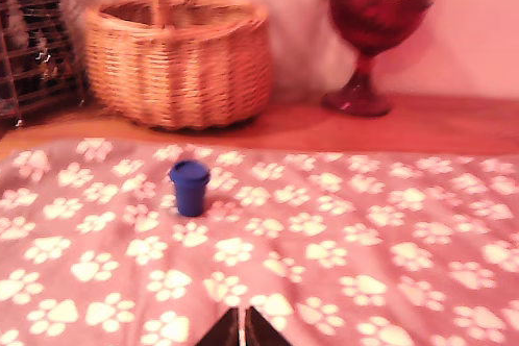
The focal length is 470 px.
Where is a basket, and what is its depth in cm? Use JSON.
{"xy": [178, 59], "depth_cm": 49.4}
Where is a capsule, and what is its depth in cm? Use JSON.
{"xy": [190, 187], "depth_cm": 39.3}
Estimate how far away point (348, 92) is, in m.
0.631
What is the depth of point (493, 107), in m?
0.644
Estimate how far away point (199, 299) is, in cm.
33.4
